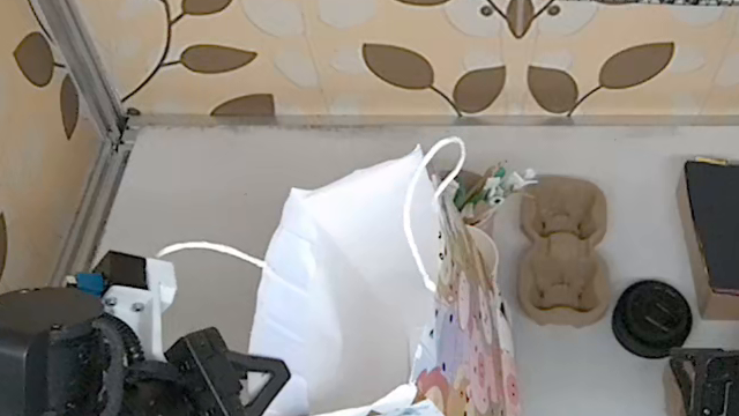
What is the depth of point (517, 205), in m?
1.095
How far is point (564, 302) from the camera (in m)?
1.017
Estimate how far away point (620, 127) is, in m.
1.217
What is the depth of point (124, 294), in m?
0.545
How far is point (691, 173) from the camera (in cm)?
109.0
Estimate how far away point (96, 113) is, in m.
1.225
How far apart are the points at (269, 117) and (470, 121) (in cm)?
30.0
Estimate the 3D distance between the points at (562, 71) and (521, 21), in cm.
10.8
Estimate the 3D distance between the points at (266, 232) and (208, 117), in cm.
67.4
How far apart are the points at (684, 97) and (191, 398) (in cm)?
90.7
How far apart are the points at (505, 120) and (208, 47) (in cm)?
43.6
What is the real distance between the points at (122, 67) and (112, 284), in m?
0.764
